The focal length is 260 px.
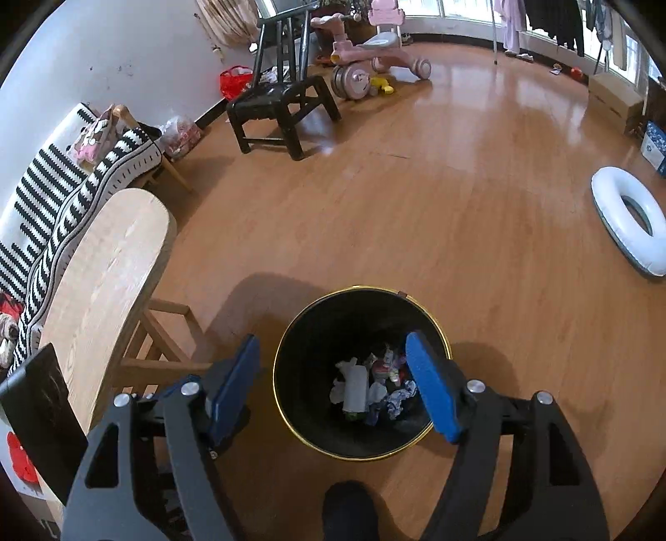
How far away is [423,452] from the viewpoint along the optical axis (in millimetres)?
422

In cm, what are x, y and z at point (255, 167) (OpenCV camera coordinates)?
(-36.1, -48.2, 106.4)

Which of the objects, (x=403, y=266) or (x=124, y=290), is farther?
(x=403, y=266)

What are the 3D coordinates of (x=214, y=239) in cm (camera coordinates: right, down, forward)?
(-45.8, -12.7, 90.0)

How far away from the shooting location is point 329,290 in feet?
2.193

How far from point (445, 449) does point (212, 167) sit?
1.539m

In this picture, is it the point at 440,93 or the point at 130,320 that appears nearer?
the point at 130,320

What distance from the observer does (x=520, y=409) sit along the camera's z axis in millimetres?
66

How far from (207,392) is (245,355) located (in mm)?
26

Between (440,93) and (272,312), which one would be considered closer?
(272,312)

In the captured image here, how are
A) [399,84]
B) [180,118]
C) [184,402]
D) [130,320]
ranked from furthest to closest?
[180,118]
[399,84]
[130,320]
[184,402]

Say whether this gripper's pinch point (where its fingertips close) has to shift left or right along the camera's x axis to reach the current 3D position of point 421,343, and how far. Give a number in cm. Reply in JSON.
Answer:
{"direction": "right", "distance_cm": 3.8}

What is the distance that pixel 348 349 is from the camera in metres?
0.519

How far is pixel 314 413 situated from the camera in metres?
0.393

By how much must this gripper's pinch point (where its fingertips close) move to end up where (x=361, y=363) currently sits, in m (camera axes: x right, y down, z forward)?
(0.058, 0.157, 0.390)

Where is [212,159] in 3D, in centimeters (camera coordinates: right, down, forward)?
(-70.8, -66.0, 126.8)

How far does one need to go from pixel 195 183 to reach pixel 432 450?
1513 mm

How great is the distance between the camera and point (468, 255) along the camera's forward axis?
1.995 feet

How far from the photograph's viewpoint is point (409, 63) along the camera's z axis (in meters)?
1.099

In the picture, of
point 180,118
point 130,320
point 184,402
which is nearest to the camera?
point 184,402

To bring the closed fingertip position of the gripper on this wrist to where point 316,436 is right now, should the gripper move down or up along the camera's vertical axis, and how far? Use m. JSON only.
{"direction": "down", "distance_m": 0.195}

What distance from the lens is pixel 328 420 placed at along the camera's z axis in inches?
16.18

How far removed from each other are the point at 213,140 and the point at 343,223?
1.306 metres

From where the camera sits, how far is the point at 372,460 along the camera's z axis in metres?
0.246

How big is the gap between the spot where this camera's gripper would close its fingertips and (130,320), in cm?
24.7

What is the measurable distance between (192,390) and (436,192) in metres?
0.812

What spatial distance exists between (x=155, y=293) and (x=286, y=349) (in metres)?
0.846
